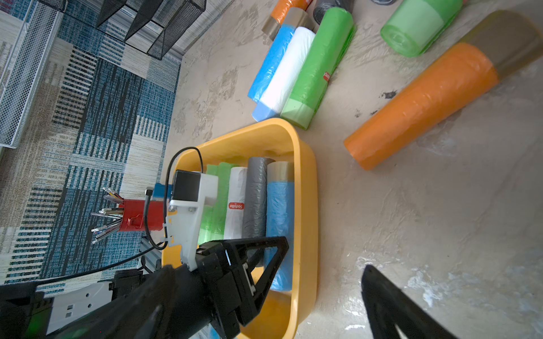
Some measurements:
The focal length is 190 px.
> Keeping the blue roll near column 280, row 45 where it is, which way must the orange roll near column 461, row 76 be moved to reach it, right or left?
left
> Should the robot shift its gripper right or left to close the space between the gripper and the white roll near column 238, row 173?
left
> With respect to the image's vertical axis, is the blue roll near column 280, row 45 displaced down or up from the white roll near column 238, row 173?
up
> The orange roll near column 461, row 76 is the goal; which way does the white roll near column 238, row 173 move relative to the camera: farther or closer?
closer
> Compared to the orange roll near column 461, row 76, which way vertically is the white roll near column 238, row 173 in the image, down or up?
down
